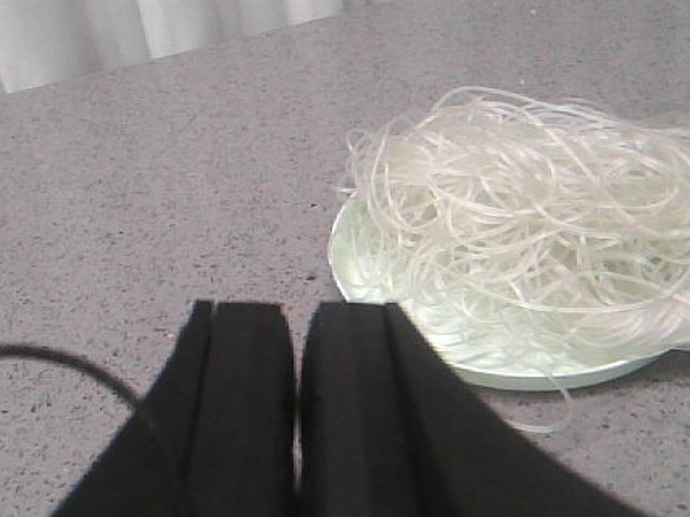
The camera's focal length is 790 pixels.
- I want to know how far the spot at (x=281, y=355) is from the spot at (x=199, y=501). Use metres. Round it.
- Approximately 0.03 metres
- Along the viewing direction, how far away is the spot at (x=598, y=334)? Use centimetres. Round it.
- Approximately 34 centimetres
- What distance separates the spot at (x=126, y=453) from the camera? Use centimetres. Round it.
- Approximately 8 centimetres
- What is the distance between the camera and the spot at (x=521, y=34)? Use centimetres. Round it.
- Approximately 63 centimetres
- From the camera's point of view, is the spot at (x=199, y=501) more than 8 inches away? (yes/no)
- No
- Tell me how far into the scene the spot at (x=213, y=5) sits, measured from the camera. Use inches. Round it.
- Approximately 27 inches
